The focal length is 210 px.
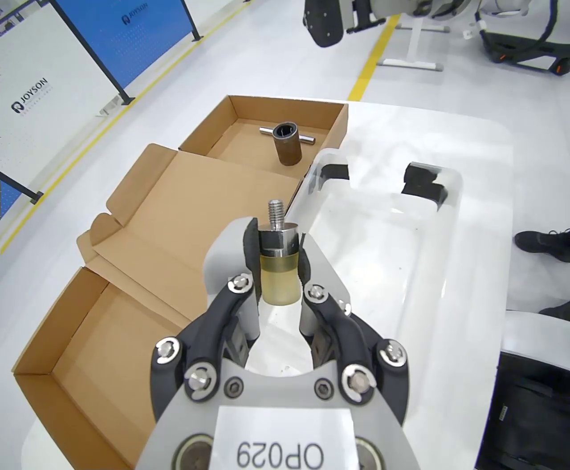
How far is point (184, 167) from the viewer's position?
44.7cm

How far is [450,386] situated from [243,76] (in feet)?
8.677

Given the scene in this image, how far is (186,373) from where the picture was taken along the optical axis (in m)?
0.060

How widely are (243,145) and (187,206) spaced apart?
0.231m

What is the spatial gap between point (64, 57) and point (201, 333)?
10.206 feet

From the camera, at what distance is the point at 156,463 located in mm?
45

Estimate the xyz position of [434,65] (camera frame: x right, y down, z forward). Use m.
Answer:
(1.238, -1.359, 1.539)

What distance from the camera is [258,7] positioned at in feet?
9.970

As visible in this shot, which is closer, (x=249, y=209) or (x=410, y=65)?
(x=249, y=209)

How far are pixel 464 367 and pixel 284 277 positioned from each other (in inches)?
11.56

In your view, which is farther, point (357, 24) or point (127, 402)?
point (127, 402)

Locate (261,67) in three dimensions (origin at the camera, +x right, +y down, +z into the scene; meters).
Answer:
(-0.147, -1.730, 2.086)

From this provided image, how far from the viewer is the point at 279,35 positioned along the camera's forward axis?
2.374 meters

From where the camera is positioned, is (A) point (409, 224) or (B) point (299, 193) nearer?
(B) point (299, 193)

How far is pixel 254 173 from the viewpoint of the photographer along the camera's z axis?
1.280 feet

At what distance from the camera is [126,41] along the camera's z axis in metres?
2.168

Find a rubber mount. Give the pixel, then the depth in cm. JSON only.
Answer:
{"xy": [277, 274], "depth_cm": 12.7}

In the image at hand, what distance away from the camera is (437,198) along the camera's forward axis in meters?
0.305
